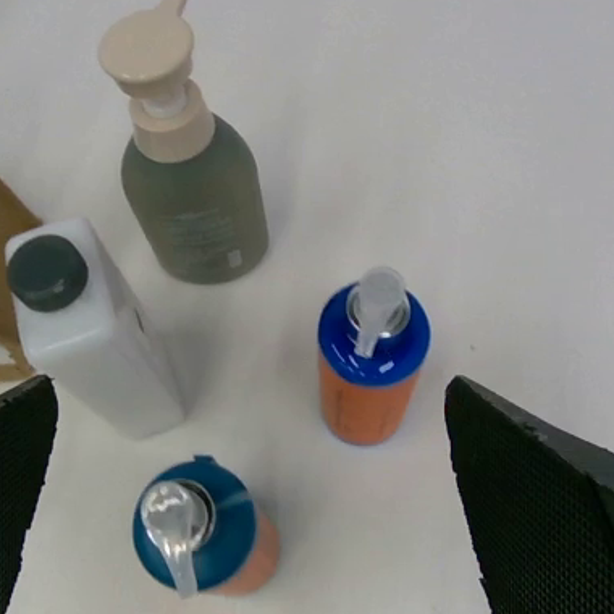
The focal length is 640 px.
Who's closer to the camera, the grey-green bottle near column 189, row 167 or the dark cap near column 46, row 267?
dark cap
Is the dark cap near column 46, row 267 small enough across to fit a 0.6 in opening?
No
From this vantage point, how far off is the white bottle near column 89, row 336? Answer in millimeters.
296
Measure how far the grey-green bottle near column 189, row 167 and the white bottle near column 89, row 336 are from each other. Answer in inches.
4.9
